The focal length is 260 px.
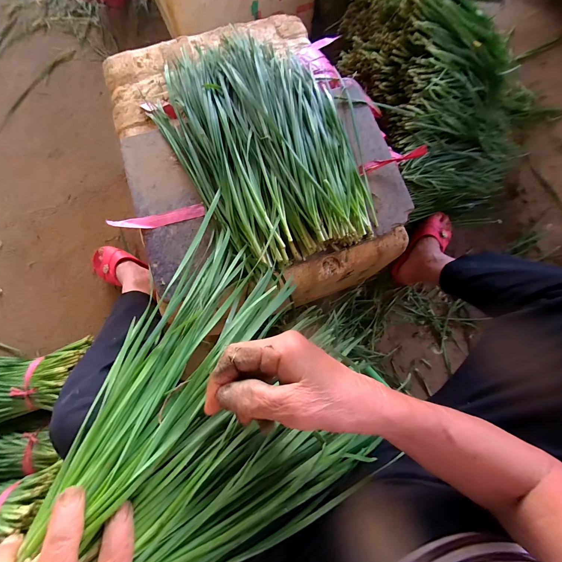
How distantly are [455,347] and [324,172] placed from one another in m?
0.61

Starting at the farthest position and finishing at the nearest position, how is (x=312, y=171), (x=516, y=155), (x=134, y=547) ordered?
(x=516, y=155) > (x=312, y=171) > (x=134, y=547)

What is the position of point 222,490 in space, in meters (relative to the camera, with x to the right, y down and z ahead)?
(-0.048, 0.174, 0.224)

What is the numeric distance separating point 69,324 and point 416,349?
90.5 cm

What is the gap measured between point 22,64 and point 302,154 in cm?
113.3

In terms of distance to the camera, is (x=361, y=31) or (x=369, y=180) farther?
(x=361, y=31)

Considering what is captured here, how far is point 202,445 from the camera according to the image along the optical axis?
23.1cm

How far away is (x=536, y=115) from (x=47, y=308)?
4.824 ft

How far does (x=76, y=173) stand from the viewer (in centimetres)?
78.4

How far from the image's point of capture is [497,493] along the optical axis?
0.784 feet

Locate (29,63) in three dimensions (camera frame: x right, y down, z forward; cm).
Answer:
(-82.7, -72.0, 84.5)

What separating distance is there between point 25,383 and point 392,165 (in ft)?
2.79

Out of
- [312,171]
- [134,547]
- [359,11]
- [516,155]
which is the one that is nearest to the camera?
[134,547]

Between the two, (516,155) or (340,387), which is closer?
(340,387)

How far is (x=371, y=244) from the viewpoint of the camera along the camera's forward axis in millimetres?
435

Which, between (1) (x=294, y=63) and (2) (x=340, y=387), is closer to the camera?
(2) (x=340, y=387)

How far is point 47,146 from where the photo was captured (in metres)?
0.79

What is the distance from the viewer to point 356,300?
0.70 m

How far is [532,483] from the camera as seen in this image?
0.22 metres

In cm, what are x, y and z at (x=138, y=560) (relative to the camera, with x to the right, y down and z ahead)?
(-9.6, 18.8, 18.5)

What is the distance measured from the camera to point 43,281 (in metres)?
0.71

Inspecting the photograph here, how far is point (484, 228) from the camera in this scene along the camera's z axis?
2.572 feet

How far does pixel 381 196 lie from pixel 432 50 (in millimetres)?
376
